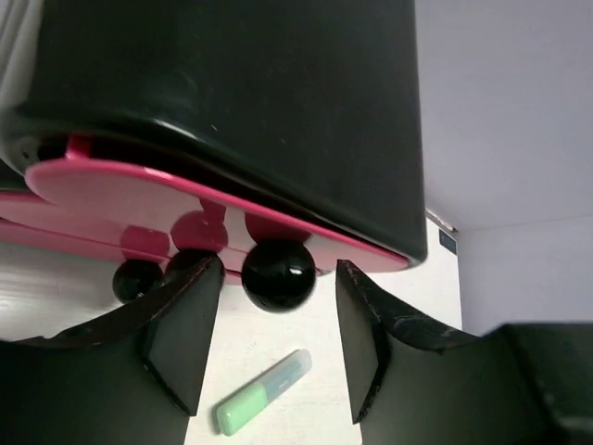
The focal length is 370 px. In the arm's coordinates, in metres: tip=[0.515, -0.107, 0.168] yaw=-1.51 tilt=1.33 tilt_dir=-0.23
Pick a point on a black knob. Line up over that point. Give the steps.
Black knob: at (279, 275)
Spot straight below the gripper: (276, 266)
Offset right in the image: about -0.007 m
Offset up in the image: about -0.006 m
Image right, in the arm's axes = (cos(yaw), sin(yaw)) = (cos(-1.51), sin(-1.51)) = (0.061, -0.998)
Image up, in the arm's axes = (-sin(yaw), cos(yaw)) = (0.998, 0.061)
Move = offset right * image right + offset up * image up = -0.007 * (0.061, -0.998) + (-0.006) * (0.998, 0.061) = (-0.006, 0.007) m
Goal = tip + move = (0.515, -0.107) + (-0.006, 0.007) = (0.509, -0.100) m
Distance to move = sqrt((-0.006)^2 + 0.007^2) = 0.009 m
Lined up already (within 0.02 m)? 0.009 < 0.02, so yes
